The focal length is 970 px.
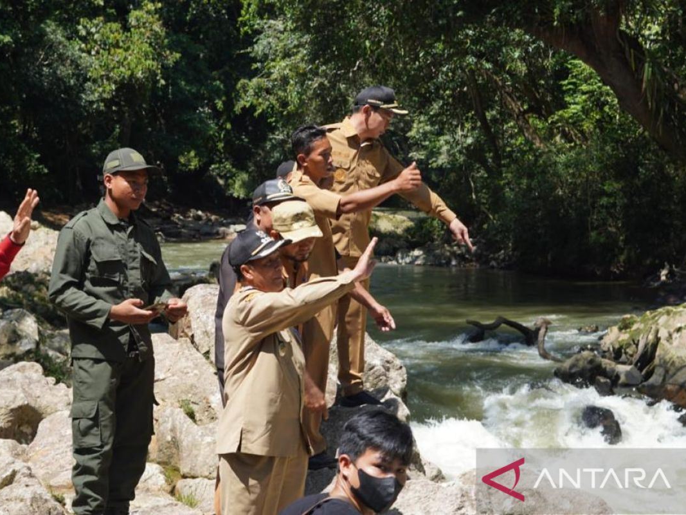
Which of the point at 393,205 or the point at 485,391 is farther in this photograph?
the point at 393,205

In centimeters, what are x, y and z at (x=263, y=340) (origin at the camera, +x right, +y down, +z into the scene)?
(-29, 31, 357)

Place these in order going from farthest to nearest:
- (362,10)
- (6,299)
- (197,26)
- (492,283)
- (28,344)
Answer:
(197,26)
(492,283)
(362,10)
(6,299)
(28,344)

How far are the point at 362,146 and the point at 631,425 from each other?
19.5 feet

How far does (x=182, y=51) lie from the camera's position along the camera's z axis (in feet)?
107

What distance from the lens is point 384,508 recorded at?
8.53 ft

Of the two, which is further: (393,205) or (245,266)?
(393,205)

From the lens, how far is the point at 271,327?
3.47 metres

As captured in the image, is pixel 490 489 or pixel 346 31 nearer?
pixel 490 489

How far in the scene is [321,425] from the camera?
5389mm

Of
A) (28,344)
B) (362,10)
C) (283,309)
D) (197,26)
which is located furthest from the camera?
(197,26)

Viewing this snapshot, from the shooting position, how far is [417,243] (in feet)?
86.6

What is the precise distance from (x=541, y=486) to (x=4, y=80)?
2091 centimetres

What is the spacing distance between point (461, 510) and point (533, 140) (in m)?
17.1

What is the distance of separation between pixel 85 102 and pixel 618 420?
21561 mm

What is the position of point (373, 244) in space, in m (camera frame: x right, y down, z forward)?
(0.11, -0.05, 3.48)

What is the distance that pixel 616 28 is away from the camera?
14111 mm

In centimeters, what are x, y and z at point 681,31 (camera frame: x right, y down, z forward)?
(527, -352, 1501)

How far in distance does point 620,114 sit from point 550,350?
22.4 feet

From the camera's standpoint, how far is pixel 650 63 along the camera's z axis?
1413 cm

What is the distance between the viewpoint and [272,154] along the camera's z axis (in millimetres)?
35325

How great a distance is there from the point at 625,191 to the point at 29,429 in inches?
564

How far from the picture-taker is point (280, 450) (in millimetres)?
3541
